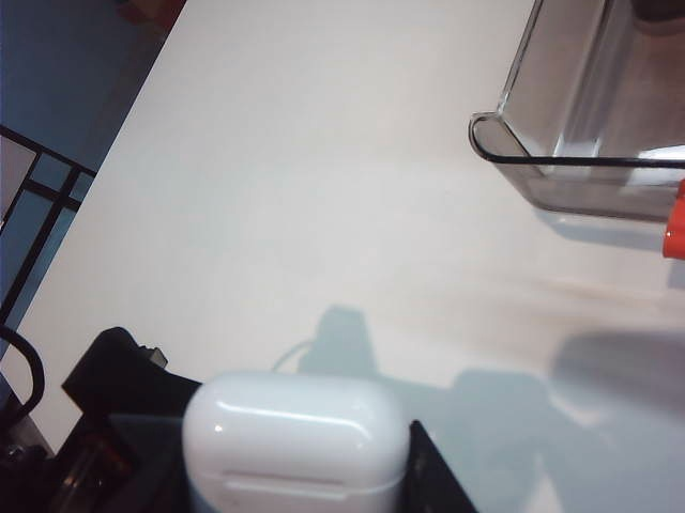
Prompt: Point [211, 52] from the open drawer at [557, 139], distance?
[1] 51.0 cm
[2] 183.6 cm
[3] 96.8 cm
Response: [1] 51.0 cm

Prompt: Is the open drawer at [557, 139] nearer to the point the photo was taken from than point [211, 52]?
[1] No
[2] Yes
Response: [2] Yes

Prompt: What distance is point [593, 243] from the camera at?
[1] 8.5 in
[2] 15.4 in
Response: [1] 8.5 in

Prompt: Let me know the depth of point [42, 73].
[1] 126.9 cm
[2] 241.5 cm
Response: [2] 241.5 cm

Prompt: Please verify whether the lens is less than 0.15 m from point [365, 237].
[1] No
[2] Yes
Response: [1] No

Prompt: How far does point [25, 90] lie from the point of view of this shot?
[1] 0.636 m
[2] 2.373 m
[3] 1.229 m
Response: [2] 2.373 m

